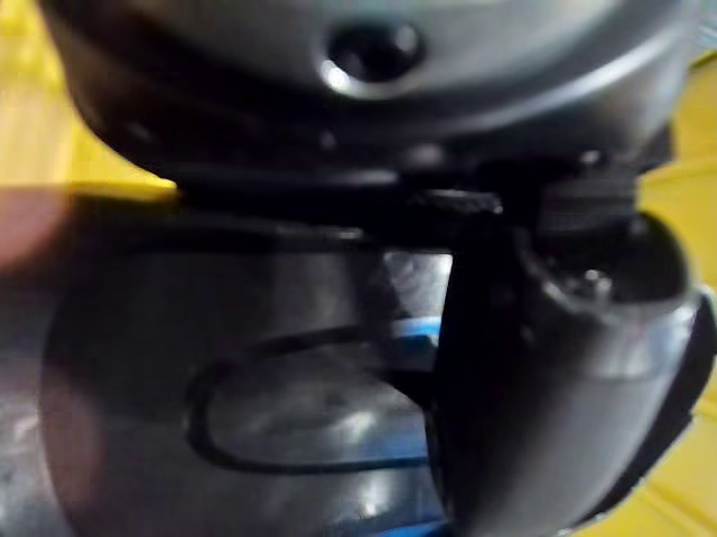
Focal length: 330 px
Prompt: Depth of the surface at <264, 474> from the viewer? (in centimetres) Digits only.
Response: 9.4

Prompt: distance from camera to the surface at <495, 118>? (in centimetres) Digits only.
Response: 4.6

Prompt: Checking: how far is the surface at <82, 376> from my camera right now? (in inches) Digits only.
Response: 3.2

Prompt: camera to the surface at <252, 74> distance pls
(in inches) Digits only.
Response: 1.7

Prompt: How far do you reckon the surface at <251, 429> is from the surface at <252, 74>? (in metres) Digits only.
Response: 0.085

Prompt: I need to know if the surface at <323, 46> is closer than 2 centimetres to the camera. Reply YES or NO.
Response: NO

